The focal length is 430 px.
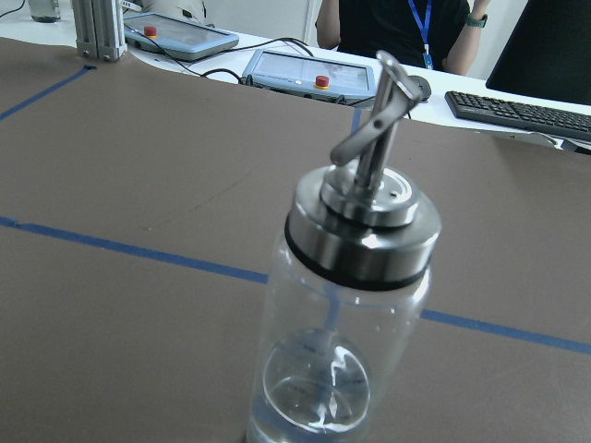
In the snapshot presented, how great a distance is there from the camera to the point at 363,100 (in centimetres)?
91.9

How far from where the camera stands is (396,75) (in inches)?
4.74

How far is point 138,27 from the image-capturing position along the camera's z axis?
1086 mm

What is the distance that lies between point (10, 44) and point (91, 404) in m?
0.662

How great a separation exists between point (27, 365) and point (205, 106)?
0.414 metres

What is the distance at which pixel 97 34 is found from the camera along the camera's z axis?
0.629 m

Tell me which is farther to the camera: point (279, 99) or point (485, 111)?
point (485, 111)

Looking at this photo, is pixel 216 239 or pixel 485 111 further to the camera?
pixel 485 111

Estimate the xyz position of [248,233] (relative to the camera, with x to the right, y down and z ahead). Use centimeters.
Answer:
(-4.3, 1.2, 38.5)

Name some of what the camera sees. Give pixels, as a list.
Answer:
- little clear sauce [310,392]

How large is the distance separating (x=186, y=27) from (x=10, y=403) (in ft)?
3.667

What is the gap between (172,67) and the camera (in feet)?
3.187

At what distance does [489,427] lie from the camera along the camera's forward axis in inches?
10.52

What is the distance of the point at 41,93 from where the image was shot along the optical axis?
545mm

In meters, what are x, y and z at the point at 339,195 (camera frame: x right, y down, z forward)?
(0.013, -0.008, 0.135)

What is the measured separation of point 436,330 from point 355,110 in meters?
0.421

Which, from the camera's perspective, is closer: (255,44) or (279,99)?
(279,99)

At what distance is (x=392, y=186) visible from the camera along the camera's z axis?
0.143 m
